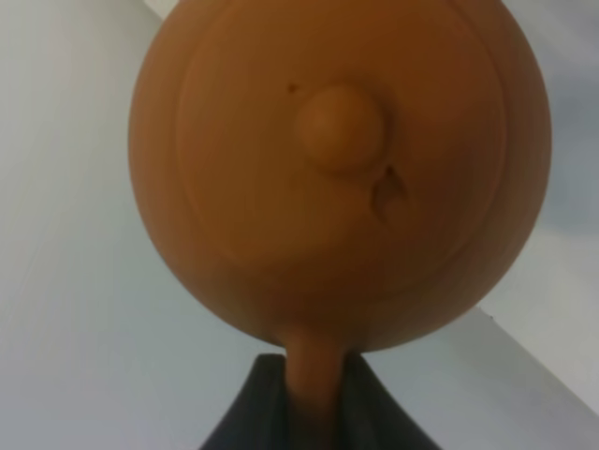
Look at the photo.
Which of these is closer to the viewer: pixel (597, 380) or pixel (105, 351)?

Pixel (597, 380)

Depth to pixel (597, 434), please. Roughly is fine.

28cm

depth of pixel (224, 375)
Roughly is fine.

30cm

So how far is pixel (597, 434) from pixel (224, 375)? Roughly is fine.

19cm

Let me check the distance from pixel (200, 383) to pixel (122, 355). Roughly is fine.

4cm

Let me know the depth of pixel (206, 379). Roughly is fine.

30cm

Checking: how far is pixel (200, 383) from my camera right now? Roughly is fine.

30cm

